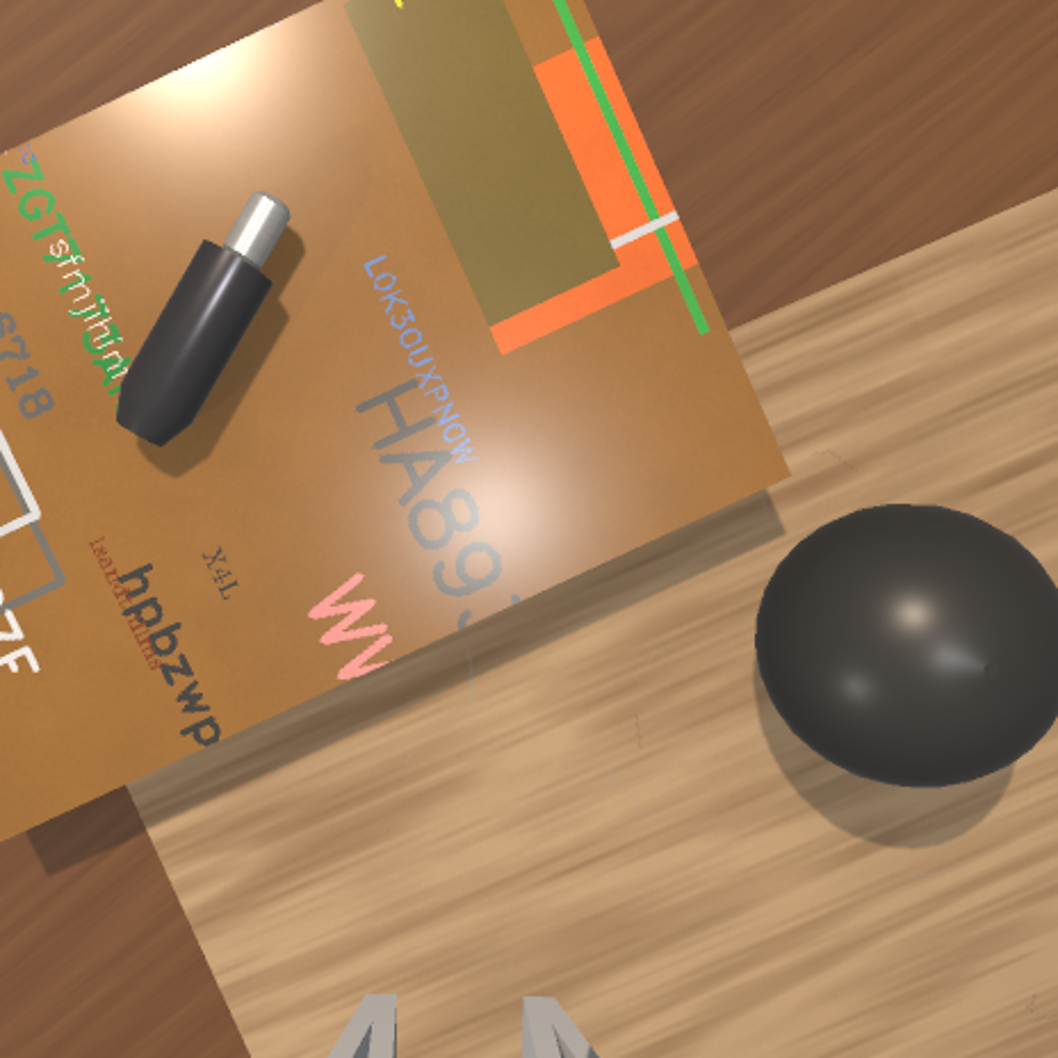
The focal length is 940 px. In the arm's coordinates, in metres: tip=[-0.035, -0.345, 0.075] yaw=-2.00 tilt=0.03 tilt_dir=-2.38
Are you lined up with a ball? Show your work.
Ball: pixel (915, 646)
Going straight down, the gripper lands at: (430, 759)
Error right in the picture ~ 0.083 m
Error up in the picture ~ 0.037 m
Picture right, in the arm's axes = (cos(yaw), sin(yaw)) = (cos(-2.00), sin(-2.00)) = (-0.416, -0.909)
Picture up, in the arm's axes = (-sin(yaw), cos(yaw)) = (0.909, -0.416)
Move = error right * picture right + error up * picture up = 0.083 * (-0.416, -0.909) + 0.037 * (0.909, -0.416) = (-0.001, -0.091) m
New position = tip + move = (-0.035, -0.345) + (-0.001, -0.091) = (-0.036, -0.436) m
Distance to move = sqrt((-0.001)**2 + (-0.091)**2) = 0.091 m
Lined up (within 0.02 m)? 0.091 >= 0.02, so no
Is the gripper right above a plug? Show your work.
Plug: pixel (201, 324)
Going straight down, the gripper lands at: (430, 759)
Error right in the picture ~ -0.045 m
Error up in the picture ~ 0.094 m
Picture right, in the arm's axes = (cos(yaw), sin(yaw)) = (cos(-2.00), sin(-2.00)) = (-0.416, -0.909)
Picture up, in the arm's axes = (-sin(yaw), cos(yaw)) = (0.909, -0.416)
Move = error right * picture right + error up * picture up = -0.045 * (-0.416, -0.909) + 0.094 * (0.909, -0.416) = (0.104, 0.002) m
New position = tip + move = (-0.035, -0.345) + (0.104, 0.002) = (0.069, -0.343) m
Distance to move = sqrt(0.104**2 + 0.002**2) = 0.104 m
Lined up (within 0.02 m)? 0.104 >= 0.02, so no
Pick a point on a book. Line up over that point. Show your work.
Book: pixel (345, 441)
Going straight down, the gripper lands at: (430, 759)
Error right in the picture ~ -0.019 m
Error up in the picture ~ 0.073 m
Picture right, in the arm's axes = (cos(yaw), sin(yaw)) = (cos(-2.00), sin(-2.00)) = (-0.416, -0.909)
Picture up, in the arm's axes = (-sin(yaw), cos(yaw)) = (0.909, -0.416)
Move = error right * picture right + error up * picture up = -0.019 * (-0.416, -0.909) + 0.073 * (0.909, -0.416) = (0.074, -0.013) m
New position = tip + move = (-0.035, -0.345) + (0.074, -0.013) = (0.039, -0.358) m
Distance to move = sqrt(0.074**2 + (-0.013)**2) = 0.075 m
Lined up before the move (within 0.02 m)? 0.075 >= 0.02, so no
